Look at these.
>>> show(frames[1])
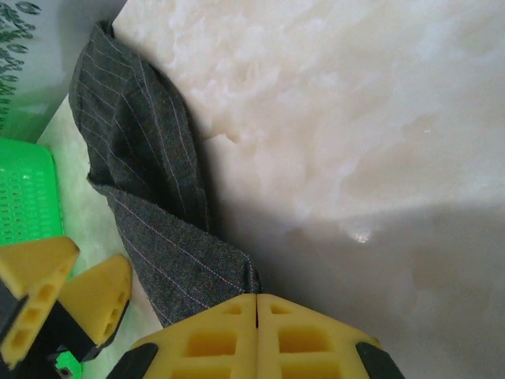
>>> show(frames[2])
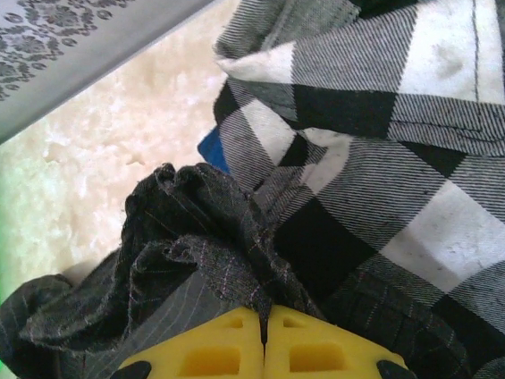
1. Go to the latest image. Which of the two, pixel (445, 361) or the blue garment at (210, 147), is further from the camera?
the blue garment at (210, 147)
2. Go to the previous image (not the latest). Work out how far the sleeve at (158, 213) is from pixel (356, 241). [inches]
3.8 inches
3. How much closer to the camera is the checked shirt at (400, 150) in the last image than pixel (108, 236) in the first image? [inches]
5.8 inches
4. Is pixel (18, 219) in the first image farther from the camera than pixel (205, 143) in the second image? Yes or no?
yes
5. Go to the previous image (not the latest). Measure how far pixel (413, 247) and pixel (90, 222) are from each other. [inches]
11.9 inches
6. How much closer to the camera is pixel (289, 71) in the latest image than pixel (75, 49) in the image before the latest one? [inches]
5.9 inches
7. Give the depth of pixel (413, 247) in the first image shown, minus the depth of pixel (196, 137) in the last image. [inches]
-10.1 inches
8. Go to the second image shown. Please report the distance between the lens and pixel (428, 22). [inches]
4.3 inches
